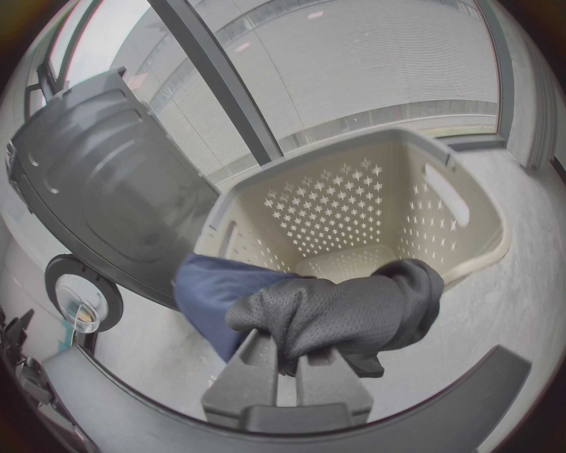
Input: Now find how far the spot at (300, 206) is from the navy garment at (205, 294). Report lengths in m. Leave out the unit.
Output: 0.264
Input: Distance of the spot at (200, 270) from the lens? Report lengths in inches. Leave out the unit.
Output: 7.2
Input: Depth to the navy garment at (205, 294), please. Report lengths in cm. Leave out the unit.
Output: 14.4
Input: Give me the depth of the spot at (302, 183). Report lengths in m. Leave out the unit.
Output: 0.299
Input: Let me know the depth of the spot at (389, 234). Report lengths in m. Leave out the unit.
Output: 0.365
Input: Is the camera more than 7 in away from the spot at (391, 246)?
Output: Yep.
